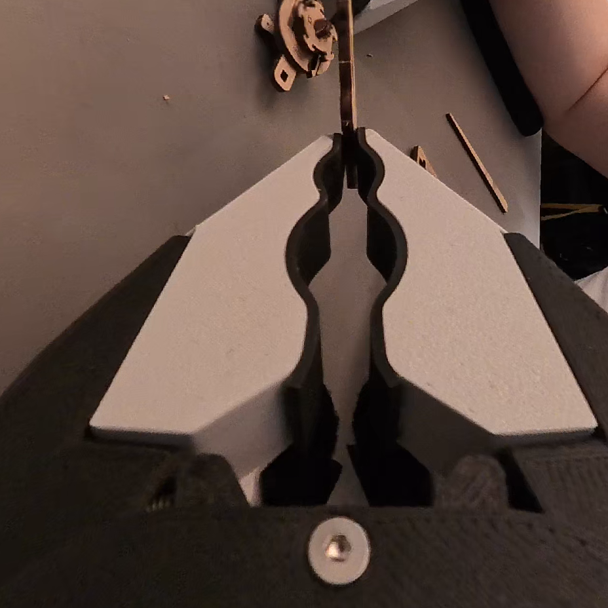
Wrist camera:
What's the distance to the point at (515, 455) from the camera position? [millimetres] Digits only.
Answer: 66
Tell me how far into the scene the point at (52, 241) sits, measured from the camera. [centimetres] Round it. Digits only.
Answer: 13
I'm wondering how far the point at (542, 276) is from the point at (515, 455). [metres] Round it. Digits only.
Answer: 0.03
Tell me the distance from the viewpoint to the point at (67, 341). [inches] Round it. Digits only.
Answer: 3
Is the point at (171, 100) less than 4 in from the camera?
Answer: No
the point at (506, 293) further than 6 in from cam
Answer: No
